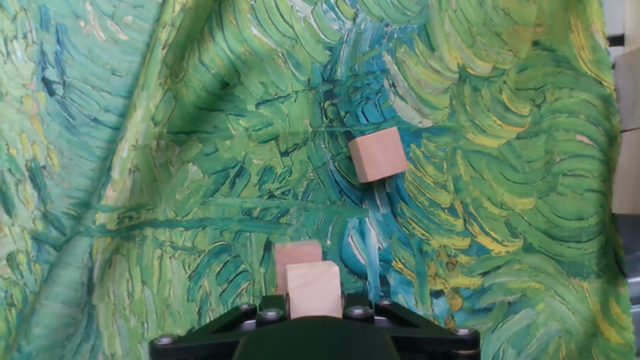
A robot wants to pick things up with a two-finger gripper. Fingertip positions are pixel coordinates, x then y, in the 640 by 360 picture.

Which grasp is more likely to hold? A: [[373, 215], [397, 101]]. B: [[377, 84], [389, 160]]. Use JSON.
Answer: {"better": "A", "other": "finger_hits_object"}

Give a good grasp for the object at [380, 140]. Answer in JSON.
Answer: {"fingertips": [[339, 166], [409, 147]]}

